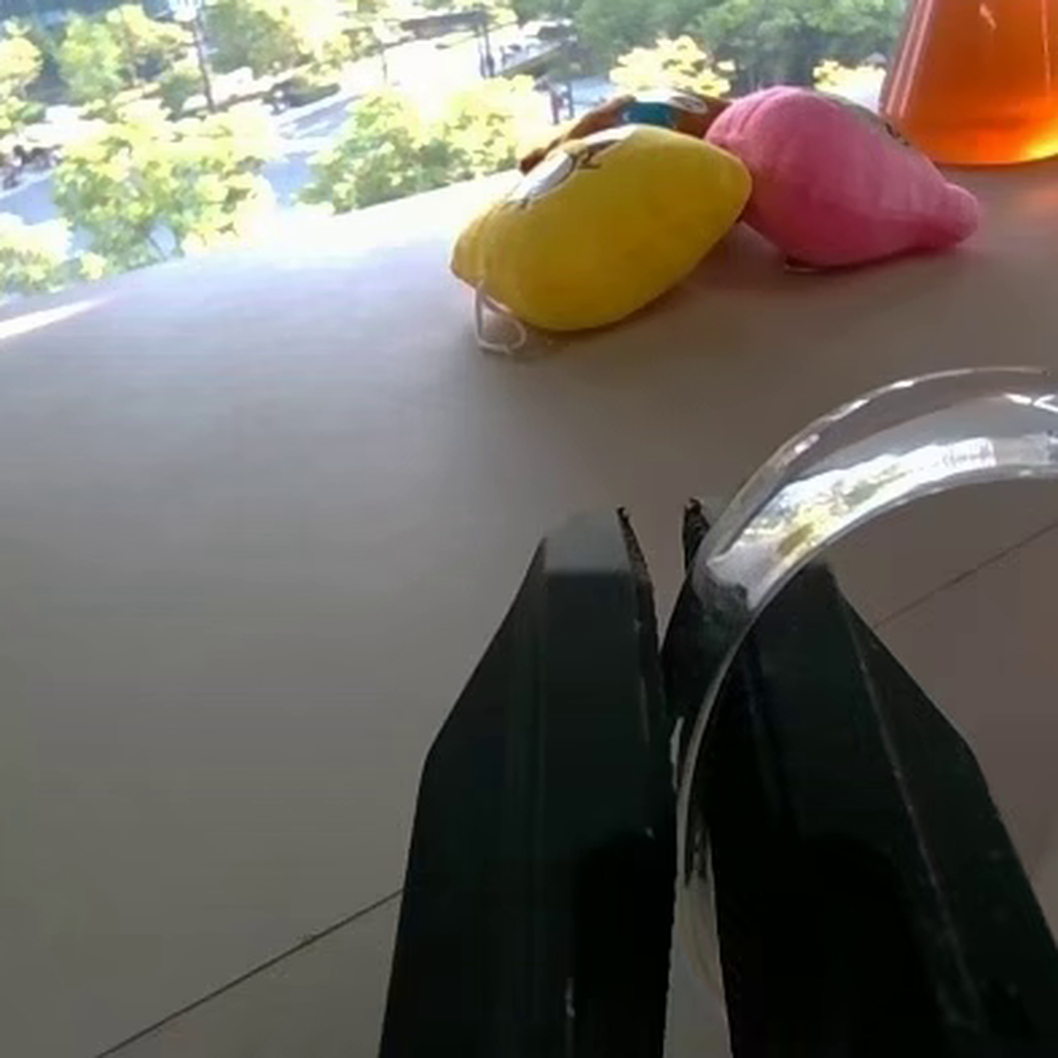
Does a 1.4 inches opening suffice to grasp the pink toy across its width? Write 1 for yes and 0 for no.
0
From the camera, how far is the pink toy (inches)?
~15.7 inches
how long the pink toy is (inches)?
~3.5 inches
